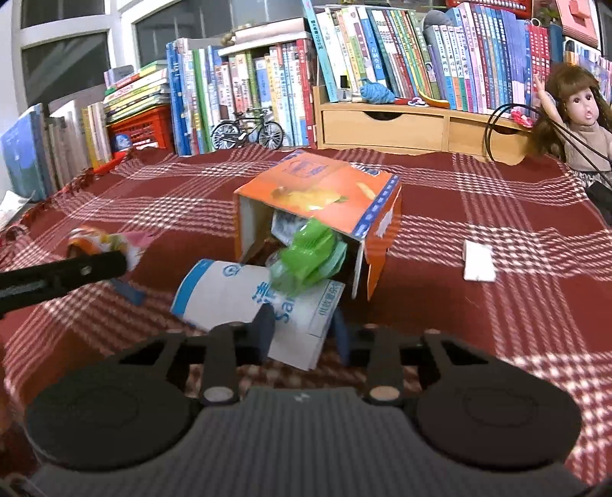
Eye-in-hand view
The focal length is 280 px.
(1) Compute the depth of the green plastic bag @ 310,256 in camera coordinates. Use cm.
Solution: Close to 13.8 centimetres.
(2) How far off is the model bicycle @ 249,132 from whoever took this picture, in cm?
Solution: The camera is 59.2 centimetres from the model bicycle @ 249,132.
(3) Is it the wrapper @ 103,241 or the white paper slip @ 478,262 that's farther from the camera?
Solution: The white paper slip is further.
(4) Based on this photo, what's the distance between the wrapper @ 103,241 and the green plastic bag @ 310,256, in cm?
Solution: The distance is about 14.9 centimetres.
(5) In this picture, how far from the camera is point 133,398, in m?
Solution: About 0.048 metres from the camera.
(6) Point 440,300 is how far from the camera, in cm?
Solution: Approximately 18.5 centimetres.
